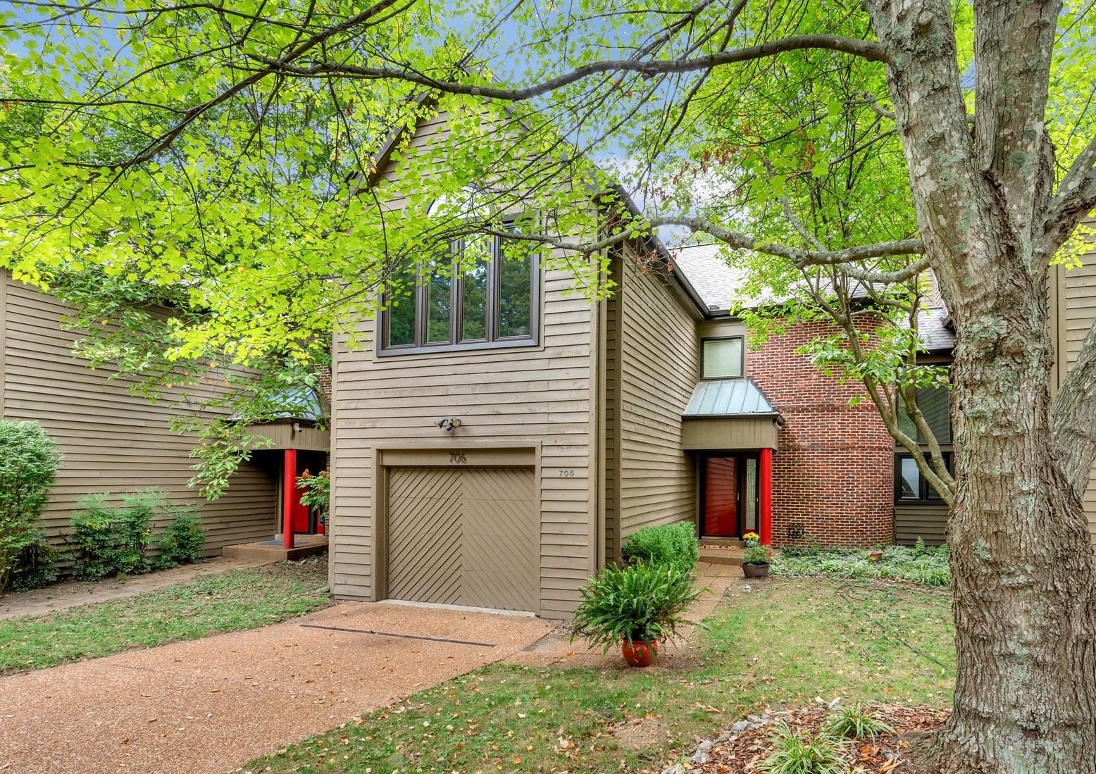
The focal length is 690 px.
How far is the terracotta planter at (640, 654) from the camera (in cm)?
647.3
